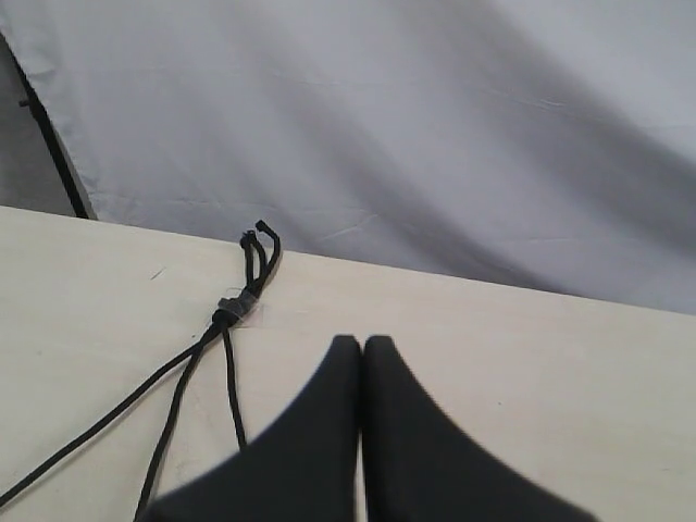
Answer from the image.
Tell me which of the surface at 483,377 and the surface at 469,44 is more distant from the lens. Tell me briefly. The surface at 469,44 is further.
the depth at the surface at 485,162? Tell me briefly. 0.842 metres from the camera.
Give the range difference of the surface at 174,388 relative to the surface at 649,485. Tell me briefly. 0.080 metres, approximately.
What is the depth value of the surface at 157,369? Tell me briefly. Roughly 0.507 metres from the viewpoint.
